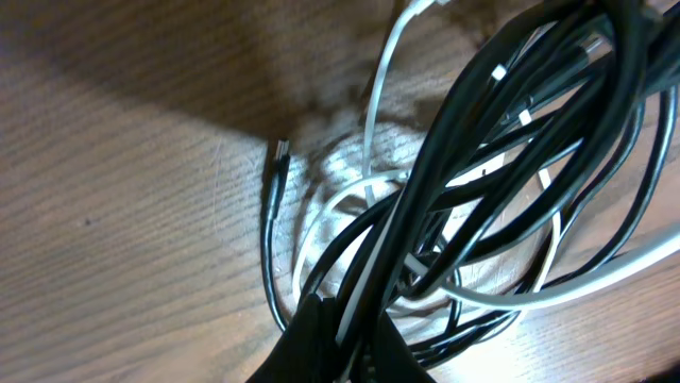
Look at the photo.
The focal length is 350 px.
Q: What is the direct line distance between the surface at [618, 215] and the surface at [6, 279], in cm?
A: About 27.6 centimeters
Q: What is the range offset of the surface at [422, 351] behind the surface at [6, 279], in cm?
A: About 4.7 centimeters
Q: Check whether the distance from the camera to the surface at [404, 72] exceeds 30 centimeters.
A: Nope
Q: Where along the depth axis is the surface at [397, 257], counting from the camera, in cm?
A: About 7.5 centimeters
Q: Between the surface at [404, 72] and the surface at [228, 128], what's the distance, in cm?
A: About 6.5 centimeters
Q: The surface at [228, 128] vs the surface at [533, 281]: is the first one nearer the camera?
A: Yep
Q: How far apart, point to point, are the surface at [533, 281] and the surface at [422, 351], in cm?
A: About 6.9 centimeters
Q: What's the distance from my viewpoint to the surface at [618, 215], in cm?
A: About 16.8 centimeters
